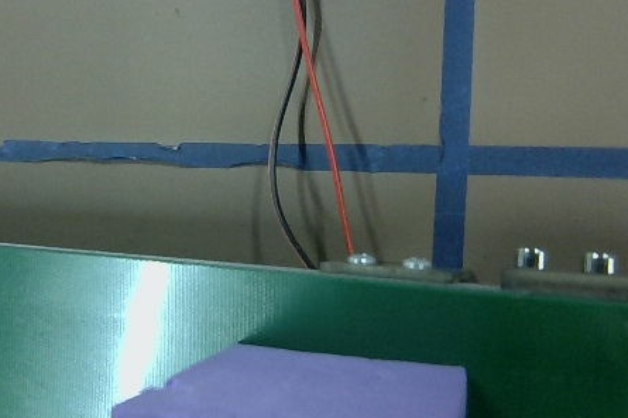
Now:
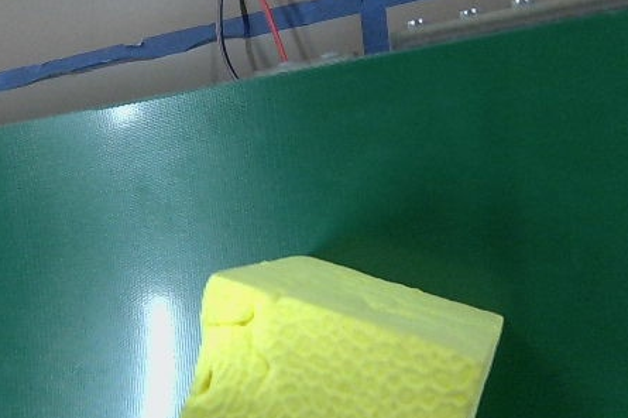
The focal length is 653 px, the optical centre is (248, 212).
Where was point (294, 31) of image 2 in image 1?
[356, 175]
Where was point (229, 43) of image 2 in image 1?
[280, 172]
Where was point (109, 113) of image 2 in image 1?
[136, 264]
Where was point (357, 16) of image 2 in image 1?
[433, 176]
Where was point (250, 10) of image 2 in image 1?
[309, 140]
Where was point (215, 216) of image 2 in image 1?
out of view
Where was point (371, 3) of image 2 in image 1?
[452, 165]
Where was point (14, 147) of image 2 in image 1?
[15, 272]
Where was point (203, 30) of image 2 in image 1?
[252, 149]
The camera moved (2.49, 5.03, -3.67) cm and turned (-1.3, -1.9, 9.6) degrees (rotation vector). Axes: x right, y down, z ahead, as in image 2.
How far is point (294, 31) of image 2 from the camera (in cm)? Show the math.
Match in image 1: (356, 175)
Lens distortion: small
With the camera's turn undone = (356, 175) rotated by (1.3, 1.9, -9.6) degrees = (369, 140)
Parallax in y = 140 - 31 = 109 px
Pixels from centre = 140 - 212 = -72 px
Depth = (focal length × move down - pixels from centre × move ahead) / parallax = (653 × 5.03 - (-72) × (-3.67)) / 109 = (3284.59 - 264.24) / 109 = 3020.35 / 109 = 27.7 cm
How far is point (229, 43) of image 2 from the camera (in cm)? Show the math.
Match in image 1: (280, 172)
Lens distortion: small
With the camera's turn undone = (280, 172) rotated by (1.3, 1.9, -9.6) degrees = (293, 150)
Parallax in y = 150 - 43 = 107 px
Pixels from centre = 150 - 212 = -62 px
Depth = (focal length × move down - pixels from centre × move ahead) / parallax = (653 × 5.03 - (-62) × (-3.67)) / 107 = (3284.59 - 227.54) / 107 = 3057.05 / 107 = 28.6 cm
